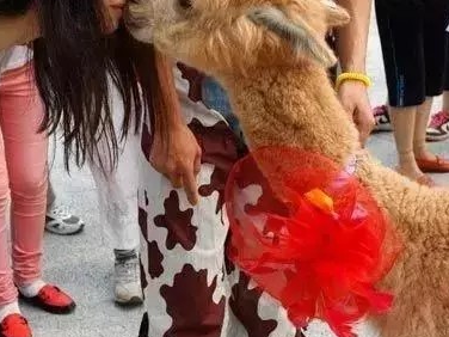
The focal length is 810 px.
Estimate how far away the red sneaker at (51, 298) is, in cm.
294.1
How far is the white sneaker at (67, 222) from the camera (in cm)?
363.9
